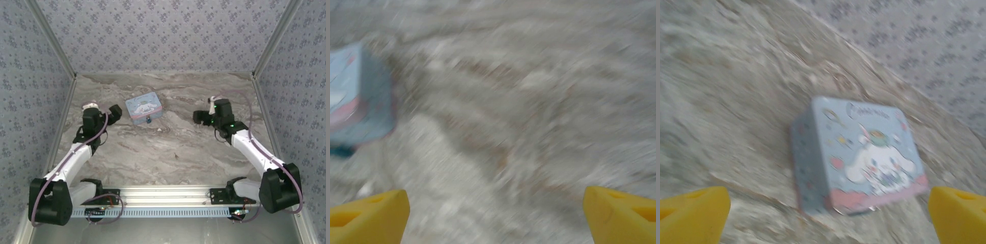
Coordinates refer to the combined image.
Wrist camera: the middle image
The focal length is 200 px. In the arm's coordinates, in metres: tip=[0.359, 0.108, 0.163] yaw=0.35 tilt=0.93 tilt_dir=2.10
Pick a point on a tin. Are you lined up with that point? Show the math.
Tin: pixel (355, 96)
Spot straight below the gripper: (526, 211)
Error right in the image ≈ -0.194 m
Error up in the image ≈ 0.133 m
Image right, in the arm's axes = (cos(yaw), sin(yaw)) = (cos(0.35), sin(0.35)) = (0.939, 0.343)
Image up, in the arm's axes = (-sin(yaw), cos(yaw)) = (-0.343, 0.939)
Move = error right · image right + error up · image up = -0.194 · (0.939, 0.343) + 0.133 · (-0.343, 0.939) = (-0.228, 0.058) m
Goal = tip + move = (0.359, 0.108) + (-0.228, 0.058) = (0.131, 0.166) m
Length of the move = √((-0.228)² + 0.058²) = 0.235 m
Lined up (within 0.02 m)? 0.235 ≥ 0.02, so no
